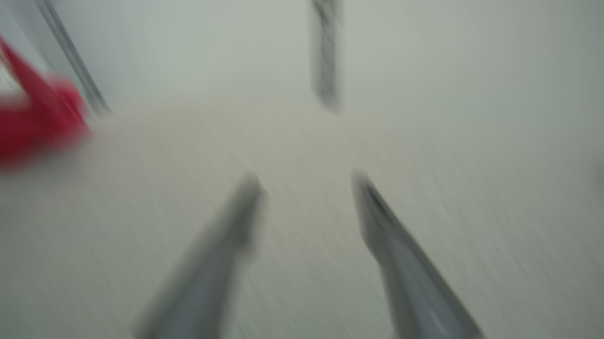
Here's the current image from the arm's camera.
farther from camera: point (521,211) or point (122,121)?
point (122,121)
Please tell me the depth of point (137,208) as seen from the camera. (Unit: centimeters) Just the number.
22.3
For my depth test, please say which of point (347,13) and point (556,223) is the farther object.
point (347,13)
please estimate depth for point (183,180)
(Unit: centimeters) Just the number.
24.9
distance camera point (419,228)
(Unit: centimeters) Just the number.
18.0
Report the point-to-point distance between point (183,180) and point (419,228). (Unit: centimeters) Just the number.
23.1
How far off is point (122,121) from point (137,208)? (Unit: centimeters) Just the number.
26.3
